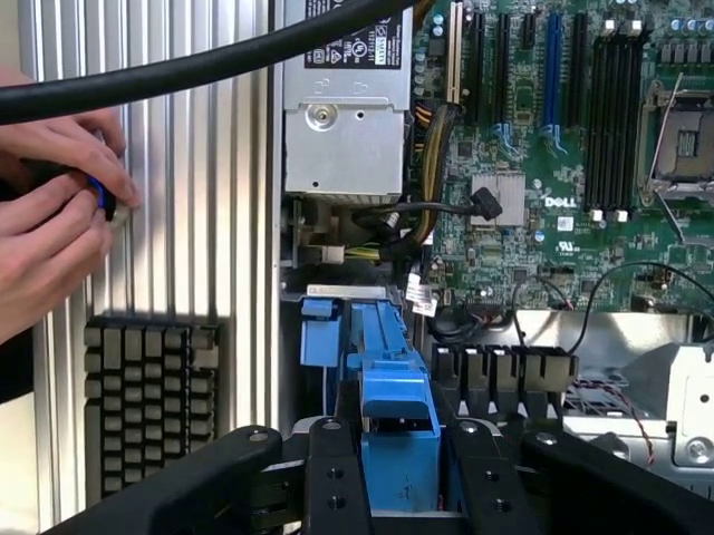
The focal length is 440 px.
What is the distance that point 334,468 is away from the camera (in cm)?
8.9

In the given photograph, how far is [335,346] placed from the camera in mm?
254

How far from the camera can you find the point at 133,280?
42.1 cm

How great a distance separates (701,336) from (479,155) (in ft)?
0.862

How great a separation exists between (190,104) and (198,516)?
1.301 ft

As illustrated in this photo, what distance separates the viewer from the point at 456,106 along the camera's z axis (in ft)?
0.981

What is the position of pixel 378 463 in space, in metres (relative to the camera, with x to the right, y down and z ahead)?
(0.006, 0.049, 0.112)

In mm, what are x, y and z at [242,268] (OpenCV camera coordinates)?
(-106, -4, 410)

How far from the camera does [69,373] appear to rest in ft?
1.410

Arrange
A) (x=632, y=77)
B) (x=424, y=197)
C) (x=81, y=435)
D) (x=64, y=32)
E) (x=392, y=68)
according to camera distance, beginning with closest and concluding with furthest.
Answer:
(x=392, y=68) < (x=424, y=197) < (x=632, y=77) < (x=64, y=32) < (x=81, y=435)

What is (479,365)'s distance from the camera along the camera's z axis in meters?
0.313

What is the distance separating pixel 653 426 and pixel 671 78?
28.0 cm

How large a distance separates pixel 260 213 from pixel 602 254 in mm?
305

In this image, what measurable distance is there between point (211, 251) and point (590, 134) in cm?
35.0

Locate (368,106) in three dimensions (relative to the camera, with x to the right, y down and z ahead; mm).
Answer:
(6, -86, 228)

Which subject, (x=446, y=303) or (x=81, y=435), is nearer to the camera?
(x=446, y=303)

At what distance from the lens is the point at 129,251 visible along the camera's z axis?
16.56 inches

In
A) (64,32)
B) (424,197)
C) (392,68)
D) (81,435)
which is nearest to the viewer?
(392,68)

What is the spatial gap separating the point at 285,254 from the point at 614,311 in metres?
0.298

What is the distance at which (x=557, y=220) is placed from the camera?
0.376m

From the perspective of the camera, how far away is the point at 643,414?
0.314m

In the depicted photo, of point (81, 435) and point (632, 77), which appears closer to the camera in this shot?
point (632, 77)
